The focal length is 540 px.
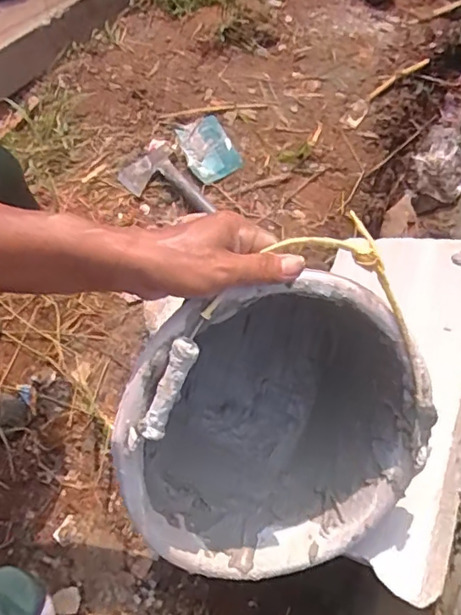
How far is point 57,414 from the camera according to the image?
0.649 meters

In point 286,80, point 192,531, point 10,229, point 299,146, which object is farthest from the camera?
point 286,80

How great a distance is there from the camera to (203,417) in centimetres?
61.2

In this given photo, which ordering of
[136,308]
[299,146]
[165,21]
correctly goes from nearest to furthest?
[136,308], [299,146], [165,21]

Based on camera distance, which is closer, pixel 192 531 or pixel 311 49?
pixel 192 531

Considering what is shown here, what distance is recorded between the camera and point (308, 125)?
33.21 inches

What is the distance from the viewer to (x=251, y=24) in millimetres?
926

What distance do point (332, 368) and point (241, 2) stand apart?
2.358 ft

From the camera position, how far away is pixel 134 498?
1.501 ft

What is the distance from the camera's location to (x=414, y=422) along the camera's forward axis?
1.513 feet

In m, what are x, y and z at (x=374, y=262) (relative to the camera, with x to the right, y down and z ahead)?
(0.108, -0.035, 0.403)

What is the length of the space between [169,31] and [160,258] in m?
0.803

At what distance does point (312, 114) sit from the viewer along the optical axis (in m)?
0.862

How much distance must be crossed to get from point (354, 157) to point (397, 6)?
382 millimetres

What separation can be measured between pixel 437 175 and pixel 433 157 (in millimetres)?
33

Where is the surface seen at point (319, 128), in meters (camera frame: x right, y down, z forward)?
(0.144, -0.290, 0.841)

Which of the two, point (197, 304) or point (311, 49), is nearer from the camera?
point (197, 304)

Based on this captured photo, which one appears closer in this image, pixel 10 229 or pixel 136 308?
pixel 10 229

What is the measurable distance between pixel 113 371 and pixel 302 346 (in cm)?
23.2

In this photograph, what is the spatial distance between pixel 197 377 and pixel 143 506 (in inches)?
7.33

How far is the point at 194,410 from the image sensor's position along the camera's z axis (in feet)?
2.010

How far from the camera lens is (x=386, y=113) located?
0.868 meters

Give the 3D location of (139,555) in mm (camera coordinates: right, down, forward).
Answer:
(-96, 255, 604)
